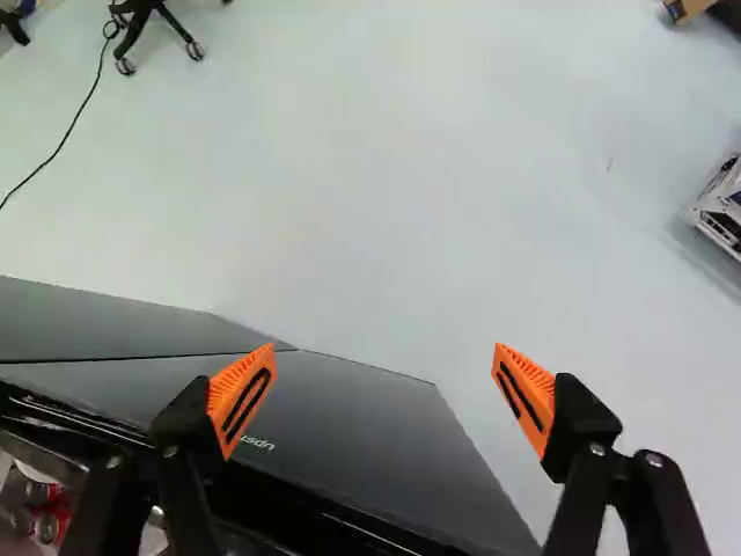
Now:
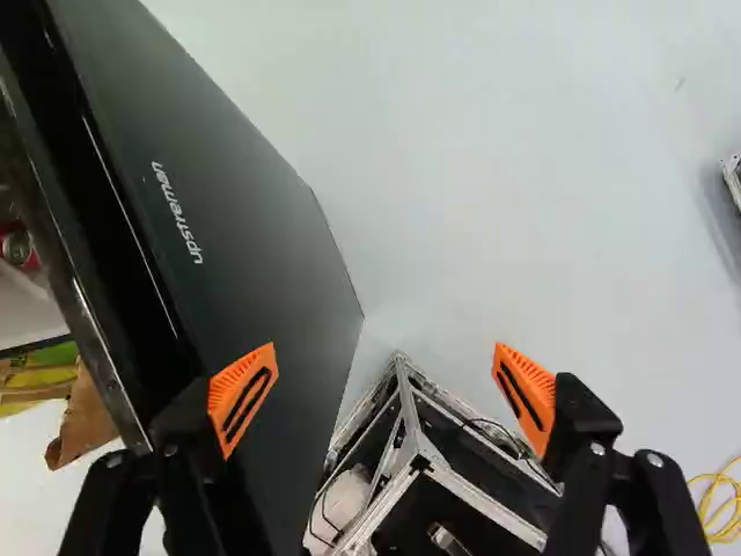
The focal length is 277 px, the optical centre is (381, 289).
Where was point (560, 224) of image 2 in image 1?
[552, 318]
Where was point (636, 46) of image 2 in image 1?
[554, 150]
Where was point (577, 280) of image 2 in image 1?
[595, 369]
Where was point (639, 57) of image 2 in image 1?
[561, 157]
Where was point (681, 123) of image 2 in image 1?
[627, 194]
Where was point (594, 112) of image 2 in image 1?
[540, 213]
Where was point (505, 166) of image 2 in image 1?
[477, 281]
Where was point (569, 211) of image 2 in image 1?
[555, 304]
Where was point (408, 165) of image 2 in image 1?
[389, 305]
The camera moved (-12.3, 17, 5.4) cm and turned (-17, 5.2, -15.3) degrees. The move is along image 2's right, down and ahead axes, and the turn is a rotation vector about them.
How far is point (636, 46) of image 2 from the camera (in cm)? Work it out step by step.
In image 1: (554, 150)
Lens distortion: too large to triangulate
Depth ≈ 87.1 cm
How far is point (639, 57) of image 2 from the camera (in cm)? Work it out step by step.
In image 1: (561, 157)
Lens distortion: too large to triangulate
Depth ≈ 87.4 cm
